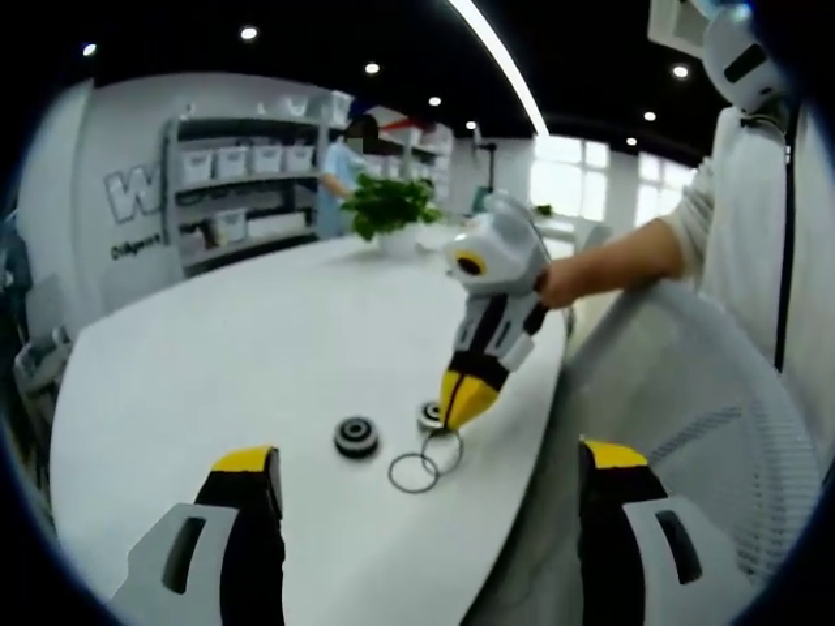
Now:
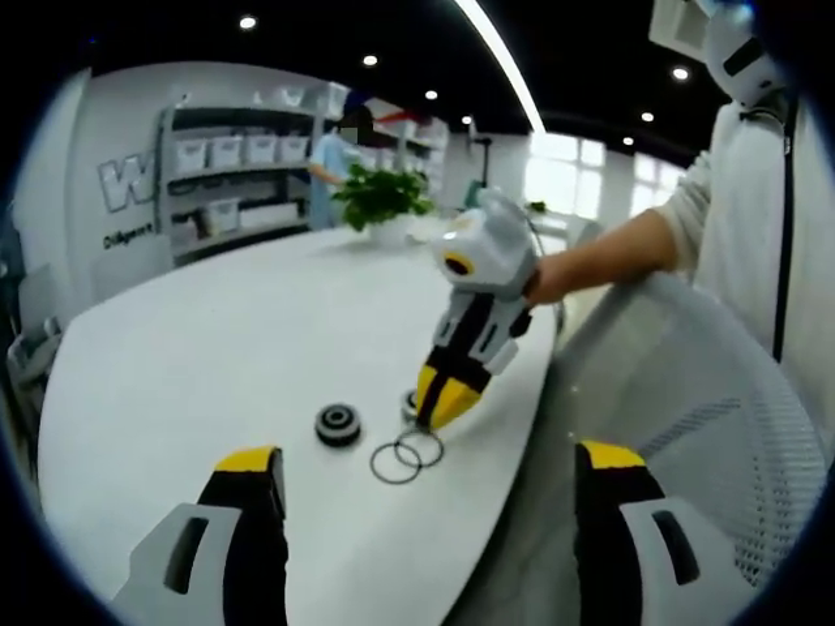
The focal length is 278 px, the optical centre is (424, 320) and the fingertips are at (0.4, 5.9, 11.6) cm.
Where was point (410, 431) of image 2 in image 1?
[426, 441]
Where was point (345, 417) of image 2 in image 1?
[363, 429]
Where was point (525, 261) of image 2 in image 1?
[534, 258]
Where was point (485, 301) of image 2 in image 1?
[500, 302]
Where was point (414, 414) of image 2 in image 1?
[430, 424]
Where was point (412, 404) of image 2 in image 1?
[429, 416]
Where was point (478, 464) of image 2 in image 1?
[493, 473]
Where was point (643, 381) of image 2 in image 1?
[652, 389]
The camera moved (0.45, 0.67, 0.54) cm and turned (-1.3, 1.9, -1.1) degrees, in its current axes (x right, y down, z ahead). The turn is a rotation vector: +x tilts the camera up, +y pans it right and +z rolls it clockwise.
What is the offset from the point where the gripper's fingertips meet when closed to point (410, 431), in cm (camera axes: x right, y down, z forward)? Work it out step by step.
In image 1: (426, 441)
Lens distortion: small
Corrected for the turn = (426, 441) rotated by (1.3, -1.9, 1.1) degrees = (415, 434)
Disparity in x = 415 - 410 = 5 px, too small to triangulate
Depth ~ 25.3 cm
Right of the camera ~ -1.4 cm
Down from the camera ~ 10.6 cm
Offset = (right, down, depth) - fingertips = (-1.4, 10.6, 25.3) - (0.4, 5.9, 11.6) = (-1.8, 4.7, 13.7) cm
Would the fingertips close on that exact spot? no
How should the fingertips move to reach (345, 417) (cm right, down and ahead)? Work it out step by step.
In image 1: (363, 429)
Lens distortion: small
Corrected for the turn = (363, 429) rotated by (1.3, -1.9, 1.1) degrees = (352, 421)
Disparity in x = 352 - 345 = 7 px, too small to triangulate
Depth ~ 23.5 cm
Right of the camera ~ -7.2 cm
Down from the camera ~ 8.8 cm
Offset = (right, down, depth) - fingertips = (-7.2, 8.8, 23.5) - (0.4, 5.9, 11.6) = (-7.6, 2.9, 11.9) cm
Would the fingertips close on that exact spot? no
